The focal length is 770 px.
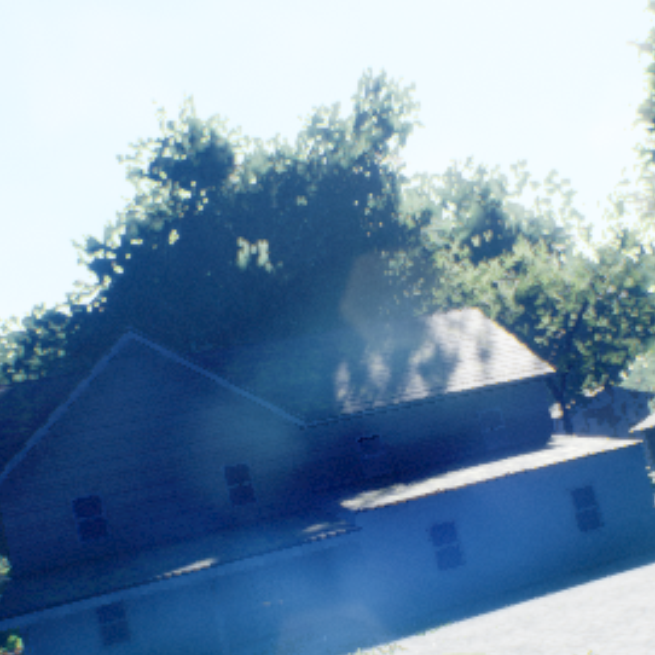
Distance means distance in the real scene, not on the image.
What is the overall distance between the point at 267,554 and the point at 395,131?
30.1m

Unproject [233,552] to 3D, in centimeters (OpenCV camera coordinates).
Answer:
(-273, 655, 2177)

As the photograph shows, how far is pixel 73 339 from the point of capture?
1611 inches

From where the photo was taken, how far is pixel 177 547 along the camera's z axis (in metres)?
23.9

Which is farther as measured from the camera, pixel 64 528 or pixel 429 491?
pixel 64 528

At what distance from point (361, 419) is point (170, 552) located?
8628 millimetres

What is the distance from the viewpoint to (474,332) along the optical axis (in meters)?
34.0

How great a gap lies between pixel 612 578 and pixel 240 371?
659 inches

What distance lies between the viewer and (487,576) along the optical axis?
22564 millimetres

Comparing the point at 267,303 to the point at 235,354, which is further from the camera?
the point at 267,303

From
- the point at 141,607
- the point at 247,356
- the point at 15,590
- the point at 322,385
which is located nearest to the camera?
the point at 15,590

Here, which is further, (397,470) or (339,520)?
(397,470)

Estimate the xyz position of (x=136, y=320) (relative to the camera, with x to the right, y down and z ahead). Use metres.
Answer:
(-10.03, -0.10, 42.14)

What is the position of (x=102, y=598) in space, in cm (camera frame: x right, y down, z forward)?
(-598, 724, 1999)

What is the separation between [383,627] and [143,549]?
836 centimetres

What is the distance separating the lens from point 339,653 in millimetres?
18604

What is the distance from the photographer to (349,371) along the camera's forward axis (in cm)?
3102

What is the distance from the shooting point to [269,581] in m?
25.9

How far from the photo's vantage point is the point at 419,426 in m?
28.8

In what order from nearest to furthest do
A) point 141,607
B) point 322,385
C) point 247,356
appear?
point 141,607, point 322,385, point 247,356

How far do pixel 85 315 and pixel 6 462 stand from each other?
2101 cm

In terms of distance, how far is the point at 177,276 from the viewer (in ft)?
142

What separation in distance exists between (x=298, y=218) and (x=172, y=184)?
7484mm
